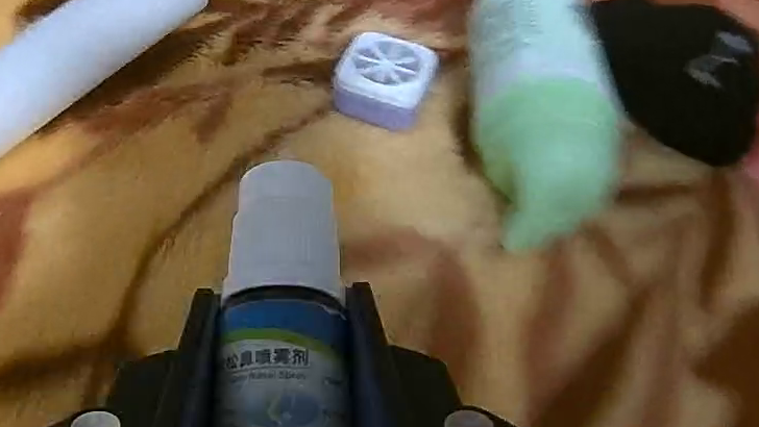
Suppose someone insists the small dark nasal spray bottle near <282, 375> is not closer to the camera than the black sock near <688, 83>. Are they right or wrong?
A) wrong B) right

A

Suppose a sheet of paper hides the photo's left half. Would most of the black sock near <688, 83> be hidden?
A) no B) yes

A

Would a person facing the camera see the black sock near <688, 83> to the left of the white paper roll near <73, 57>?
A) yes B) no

A

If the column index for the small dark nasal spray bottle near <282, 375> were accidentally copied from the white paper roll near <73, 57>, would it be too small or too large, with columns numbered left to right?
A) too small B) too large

A

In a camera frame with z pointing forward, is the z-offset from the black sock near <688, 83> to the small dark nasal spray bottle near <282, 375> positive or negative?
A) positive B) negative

B

